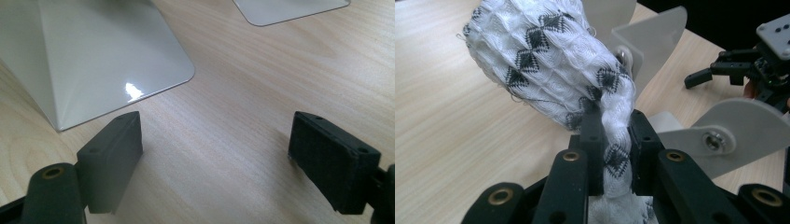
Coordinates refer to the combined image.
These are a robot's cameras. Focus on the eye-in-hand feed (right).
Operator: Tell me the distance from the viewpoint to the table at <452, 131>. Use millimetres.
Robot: 215 mm
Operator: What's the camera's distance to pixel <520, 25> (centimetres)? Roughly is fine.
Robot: 9 cm
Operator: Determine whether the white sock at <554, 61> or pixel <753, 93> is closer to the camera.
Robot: The white sock at <554, 61>
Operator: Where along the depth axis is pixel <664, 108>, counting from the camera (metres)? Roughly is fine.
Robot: 0.29 m
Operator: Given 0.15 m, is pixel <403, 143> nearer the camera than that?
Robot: No
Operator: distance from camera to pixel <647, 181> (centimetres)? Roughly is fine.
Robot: 8 cm
